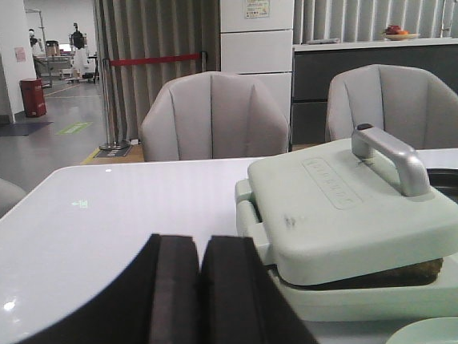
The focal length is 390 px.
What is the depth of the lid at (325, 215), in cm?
35.3
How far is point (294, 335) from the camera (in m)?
0.074
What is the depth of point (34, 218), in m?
0.664
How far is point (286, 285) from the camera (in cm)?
34.9
